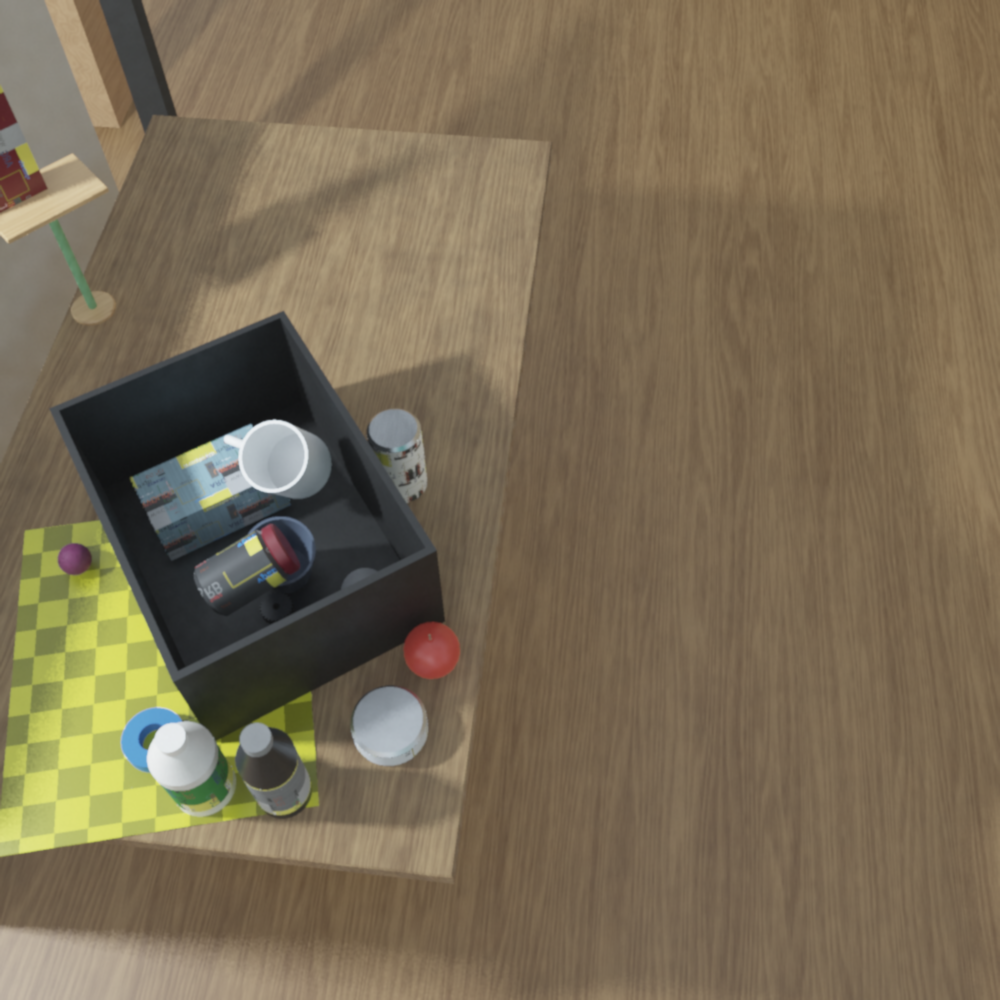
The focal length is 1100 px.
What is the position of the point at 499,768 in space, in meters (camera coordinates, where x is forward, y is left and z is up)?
(1.846, 0.001, -0.449)

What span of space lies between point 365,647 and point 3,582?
0.47 m

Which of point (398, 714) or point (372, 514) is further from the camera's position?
point (372, 514)

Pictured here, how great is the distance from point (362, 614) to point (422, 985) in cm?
76.4

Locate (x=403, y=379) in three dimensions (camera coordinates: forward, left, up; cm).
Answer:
(153.0, 13.4, 16.7)

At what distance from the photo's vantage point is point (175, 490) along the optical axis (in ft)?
4.42

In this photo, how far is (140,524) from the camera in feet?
4.60

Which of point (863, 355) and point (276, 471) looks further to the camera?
point (863, 355)

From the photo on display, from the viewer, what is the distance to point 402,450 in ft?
4.33

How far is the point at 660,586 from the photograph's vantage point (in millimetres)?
2029

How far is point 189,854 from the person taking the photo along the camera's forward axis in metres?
1.77

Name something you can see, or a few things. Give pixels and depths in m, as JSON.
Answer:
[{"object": "can", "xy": [389, 725], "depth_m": 1.220}]

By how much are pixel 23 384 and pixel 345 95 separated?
4.612 feet

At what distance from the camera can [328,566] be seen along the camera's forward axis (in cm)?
136.5

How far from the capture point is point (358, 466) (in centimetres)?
133.5

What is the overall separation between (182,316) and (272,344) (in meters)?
0.28

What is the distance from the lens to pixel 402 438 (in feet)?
4.35
